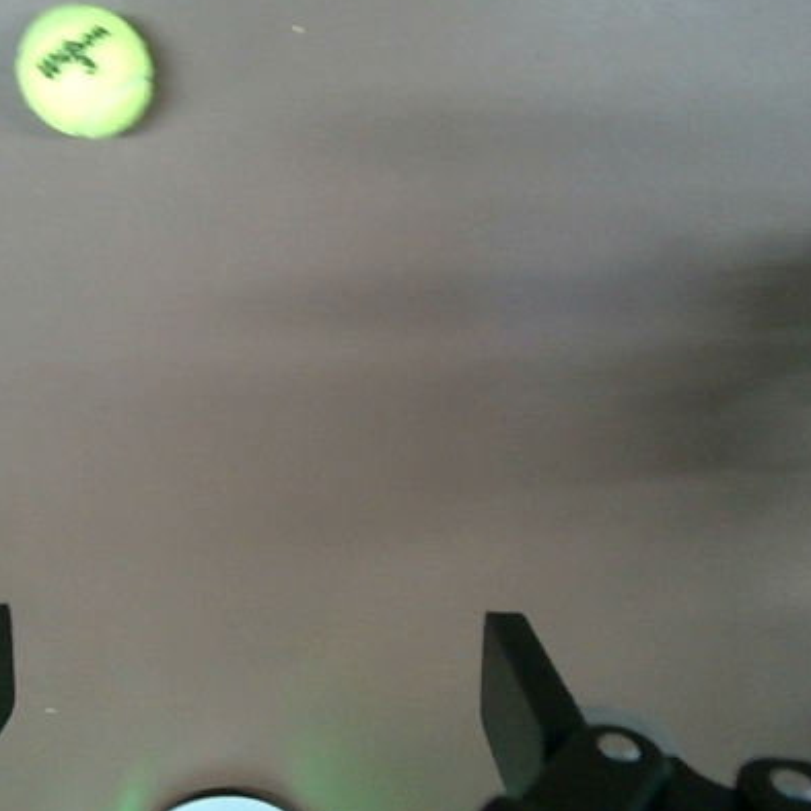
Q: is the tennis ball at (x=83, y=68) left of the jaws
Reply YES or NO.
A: YES
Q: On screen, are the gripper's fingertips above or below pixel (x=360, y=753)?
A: Above.
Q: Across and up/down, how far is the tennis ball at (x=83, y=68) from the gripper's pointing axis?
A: 100 millimeters left; 186 millimeters up.
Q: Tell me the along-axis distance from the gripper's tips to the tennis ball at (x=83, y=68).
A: About 257 millimeters.
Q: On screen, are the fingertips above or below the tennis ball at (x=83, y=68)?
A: Below.
